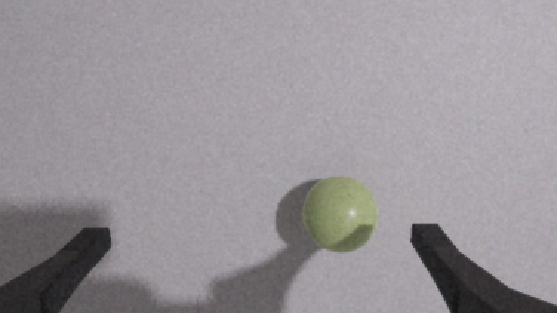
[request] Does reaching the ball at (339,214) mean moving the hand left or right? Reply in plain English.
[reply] Right, judging by the image.
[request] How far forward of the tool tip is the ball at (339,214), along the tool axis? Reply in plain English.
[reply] Estimated 2 cm.
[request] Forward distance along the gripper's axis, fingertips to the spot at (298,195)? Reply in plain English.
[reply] The spot at (298,195): 5 cm.
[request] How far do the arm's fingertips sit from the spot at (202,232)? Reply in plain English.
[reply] Distance is 7 cm.
